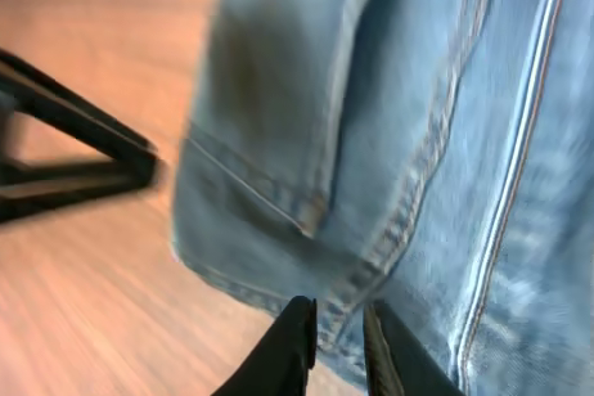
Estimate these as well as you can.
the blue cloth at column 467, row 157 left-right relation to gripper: right
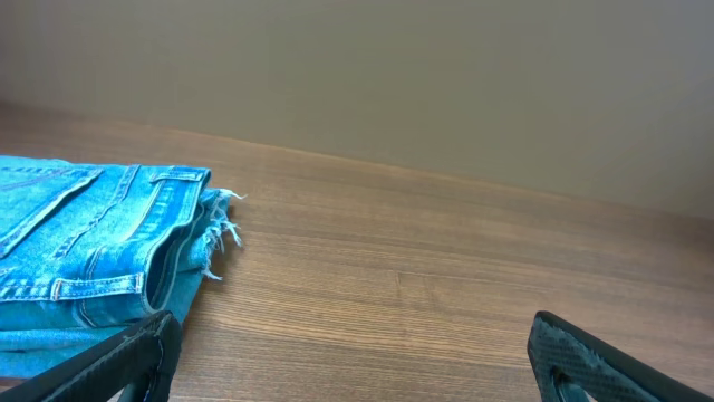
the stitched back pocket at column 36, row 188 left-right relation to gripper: left
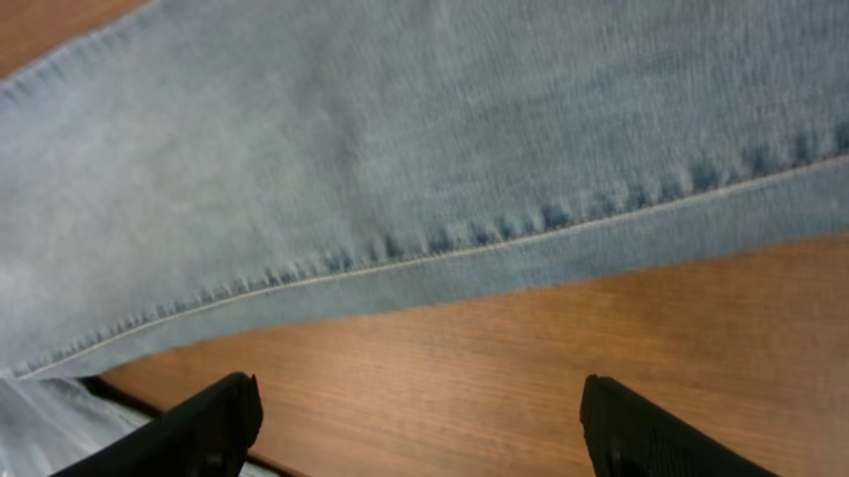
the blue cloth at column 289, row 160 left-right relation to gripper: left
